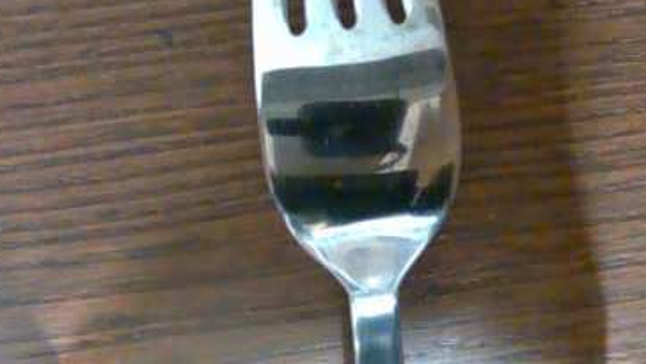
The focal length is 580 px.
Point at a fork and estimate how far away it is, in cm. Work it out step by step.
Position in the image: (355, 91)
Endpoints: (277, 204), (455, 187)
Span in pixels = √((455 − 277)² + (204 − 187)²) = 179 px
Real span ≈ 2.4 cm
Depth = focal length × real span ÷ span in pixels = 580 × 2.4 ÷ 179 = 7.8 cm
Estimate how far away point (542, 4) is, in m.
0.091
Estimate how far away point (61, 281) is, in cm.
9.4
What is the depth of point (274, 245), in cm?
9.5
